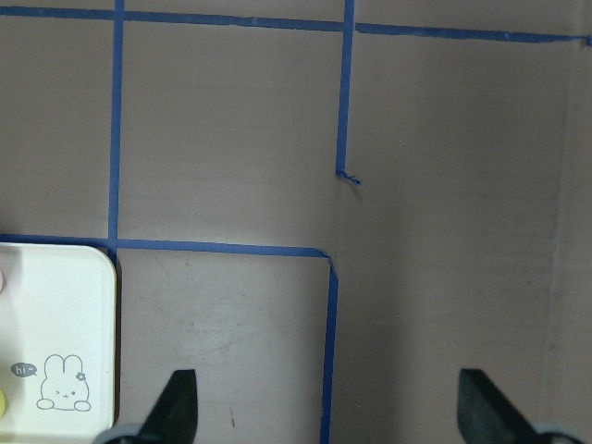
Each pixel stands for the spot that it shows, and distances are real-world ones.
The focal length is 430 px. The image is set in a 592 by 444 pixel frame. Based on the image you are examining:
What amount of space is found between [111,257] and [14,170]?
0.138m

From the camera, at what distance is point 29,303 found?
18.28 inches

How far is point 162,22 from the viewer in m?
0.449

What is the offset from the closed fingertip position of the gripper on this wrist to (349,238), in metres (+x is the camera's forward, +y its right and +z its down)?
(0.302, 0.042, -0.042)

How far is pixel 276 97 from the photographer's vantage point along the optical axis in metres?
0.454

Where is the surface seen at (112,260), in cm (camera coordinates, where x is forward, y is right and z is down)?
(46.4, -20.1, 4.0)

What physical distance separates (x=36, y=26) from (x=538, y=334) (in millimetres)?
632

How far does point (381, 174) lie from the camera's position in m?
0.459

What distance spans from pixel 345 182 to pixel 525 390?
0.305 m

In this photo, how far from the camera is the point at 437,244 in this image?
46.3cm

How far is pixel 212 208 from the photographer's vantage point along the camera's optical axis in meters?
0.461

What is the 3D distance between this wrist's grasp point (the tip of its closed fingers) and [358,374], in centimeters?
33.4

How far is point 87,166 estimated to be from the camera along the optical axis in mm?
457

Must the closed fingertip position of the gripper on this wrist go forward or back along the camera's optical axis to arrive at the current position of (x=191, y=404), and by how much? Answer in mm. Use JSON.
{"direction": "back", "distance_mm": 23}

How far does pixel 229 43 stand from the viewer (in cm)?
45.0

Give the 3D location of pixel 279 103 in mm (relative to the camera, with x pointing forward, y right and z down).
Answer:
(454, -20, -128)

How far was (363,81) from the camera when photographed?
0.453m

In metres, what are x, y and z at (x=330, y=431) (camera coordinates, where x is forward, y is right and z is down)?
(0.476, 0.036, 0.230)

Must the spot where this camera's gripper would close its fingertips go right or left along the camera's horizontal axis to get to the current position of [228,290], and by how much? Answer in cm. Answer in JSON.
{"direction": "left", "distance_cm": 8.9}

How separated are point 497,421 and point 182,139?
0.408 meters

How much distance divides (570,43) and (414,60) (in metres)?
0.166

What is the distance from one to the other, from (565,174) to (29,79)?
0.580 meters
